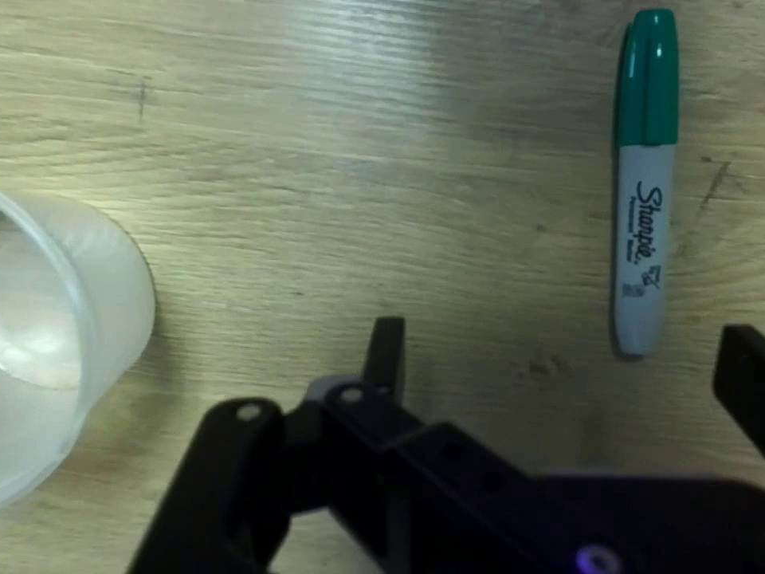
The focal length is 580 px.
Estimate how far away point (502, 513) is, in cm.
7.8
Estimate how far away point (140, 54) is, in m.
0.23
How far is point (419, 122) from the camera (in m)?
0.24
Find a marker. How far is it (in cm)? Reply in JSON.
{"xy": [649, 66], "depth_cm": 21.9}
